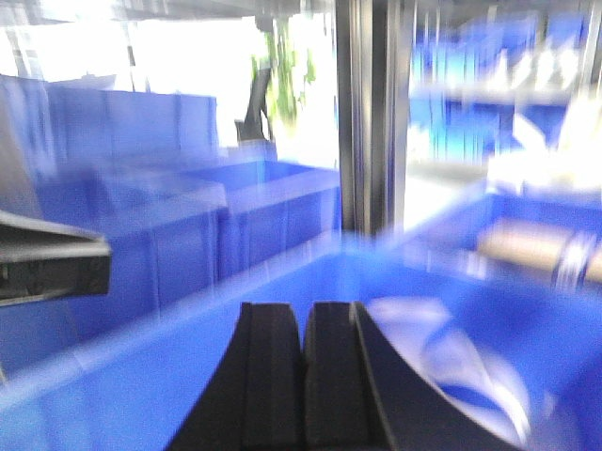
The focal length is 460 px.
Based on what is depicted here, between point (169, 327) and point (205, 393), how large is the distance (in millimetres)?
316

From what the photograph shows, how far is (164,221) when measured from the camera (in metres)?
0.639

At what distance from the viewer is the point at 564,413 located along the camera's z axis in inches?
18.29

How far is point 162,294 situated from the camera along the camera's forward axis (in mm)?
680

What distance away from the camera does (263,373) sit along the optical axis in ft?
0.278

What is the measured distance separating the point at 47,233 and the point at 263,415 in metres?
0.186

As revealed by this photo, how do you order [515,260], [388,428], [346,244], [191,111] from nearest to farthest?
[388,428], [346,244], [515,260], [191,111]

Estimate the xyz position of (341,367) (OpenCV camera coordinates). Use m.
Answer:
(0.008, 0.029, 0.087)

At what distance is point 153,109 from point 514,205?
82.4 centimetres

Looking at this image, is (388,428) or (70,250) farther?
(70,250)

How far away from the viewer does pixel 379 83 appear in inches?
31.45

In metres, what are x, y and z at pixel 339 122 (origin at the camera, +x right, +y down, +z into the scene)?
(0.069, -0.159, 0.824)

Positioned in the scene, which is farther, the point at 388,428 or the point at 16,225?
the point at 16,225

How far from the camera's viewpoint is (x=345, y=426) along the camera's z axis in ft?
0.243

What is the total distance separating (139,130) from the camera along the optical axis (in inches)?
44.20

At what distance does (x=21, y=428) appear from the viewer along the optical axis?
29.2cm

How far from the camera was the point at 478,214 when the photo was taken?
2.796 ft

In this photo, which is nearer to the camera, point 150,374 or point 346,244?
point 150,374

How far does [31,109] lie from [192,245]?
55.7 centimetres

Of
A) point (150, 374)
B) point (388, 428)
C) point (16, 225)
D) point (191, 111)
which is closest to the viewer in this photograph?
point (388, 428)

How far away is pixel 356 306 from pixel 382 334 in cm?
1.3

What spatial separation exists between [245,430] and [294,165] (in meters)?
1.002

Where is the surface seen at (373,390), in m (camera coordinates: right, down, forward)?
(0.012, 0.029, 0.077)
